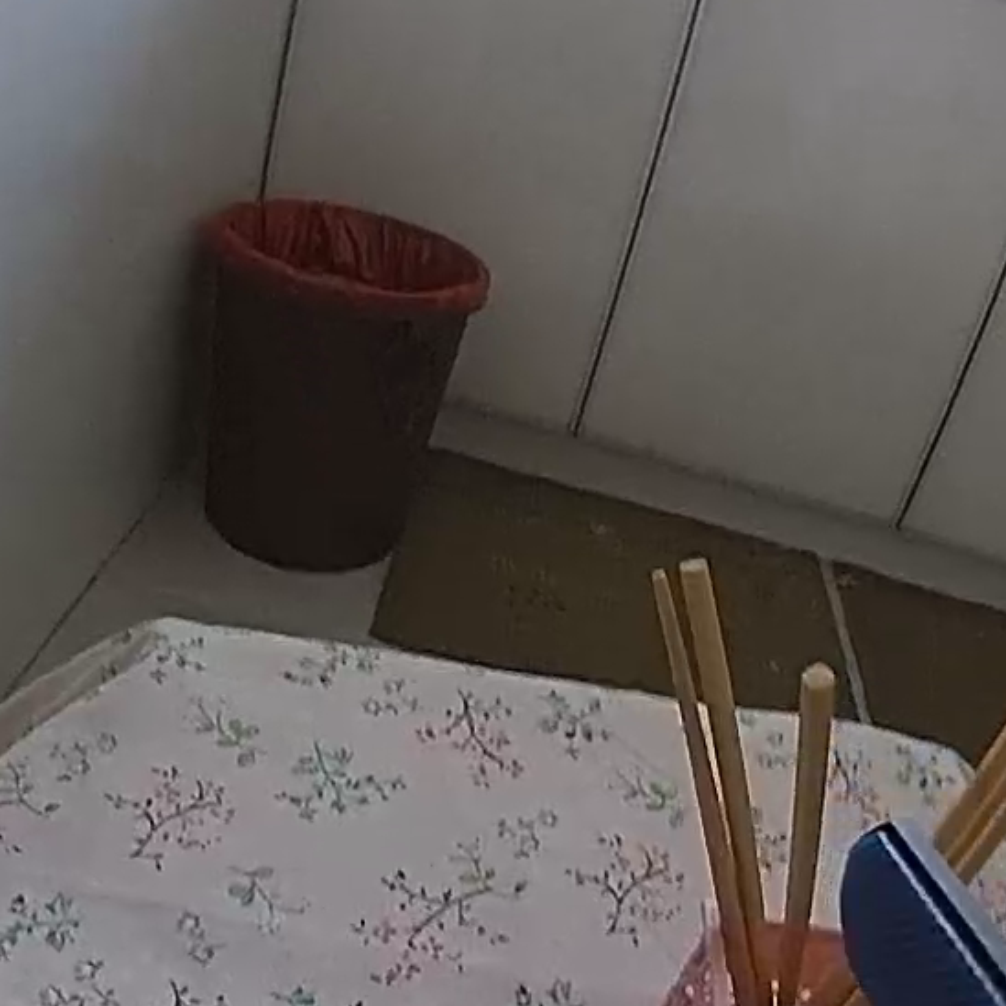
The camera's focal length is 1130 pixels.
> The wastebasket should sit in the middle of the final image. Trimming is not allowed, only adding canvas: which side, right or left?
Left
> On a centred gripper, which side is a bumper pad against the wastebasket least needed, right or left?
Right
